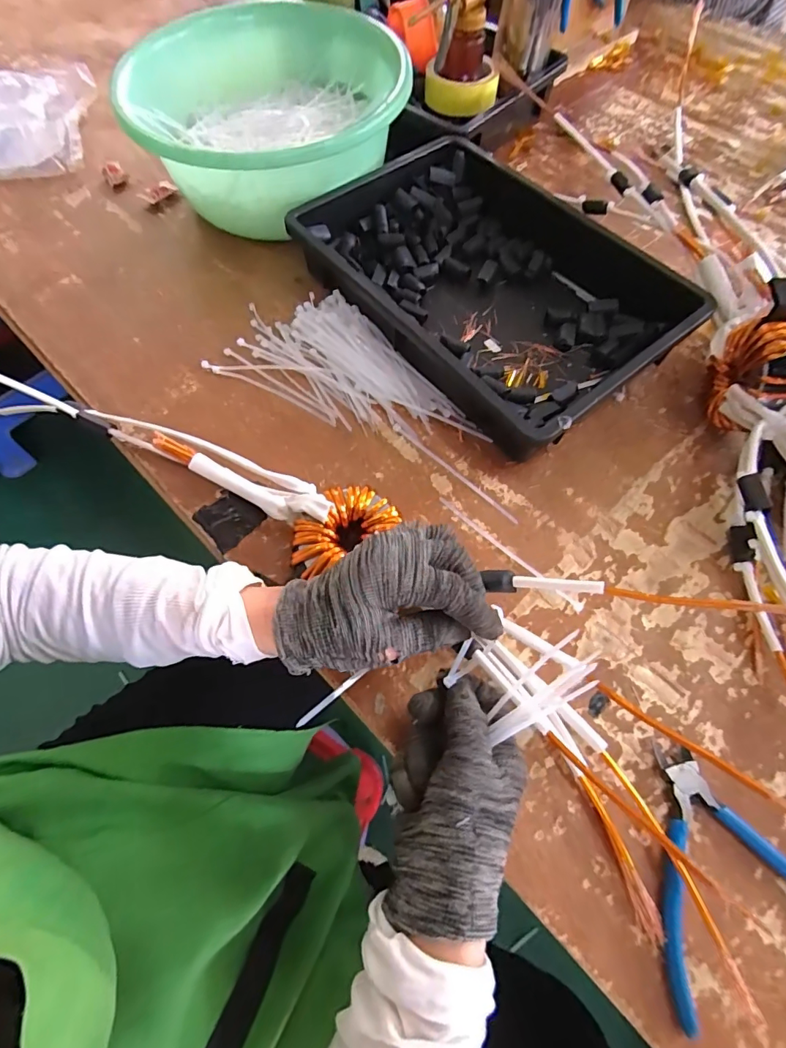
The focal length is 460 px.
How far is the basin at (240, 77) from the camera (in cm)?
55.3
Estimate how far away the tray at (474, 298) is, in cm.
48.7
